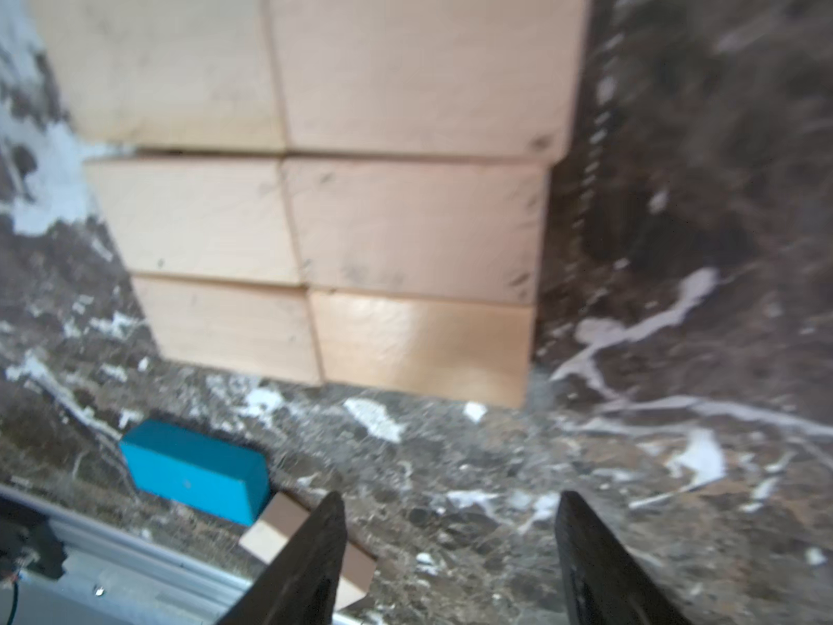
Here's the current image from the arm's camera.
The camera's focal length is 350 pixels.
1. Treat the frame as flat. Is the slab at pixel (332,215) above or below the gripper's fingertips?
above
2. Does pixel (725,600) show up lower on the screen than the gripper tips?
yes
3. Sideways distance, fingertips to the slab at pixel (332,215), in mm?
29 millimetres to the left
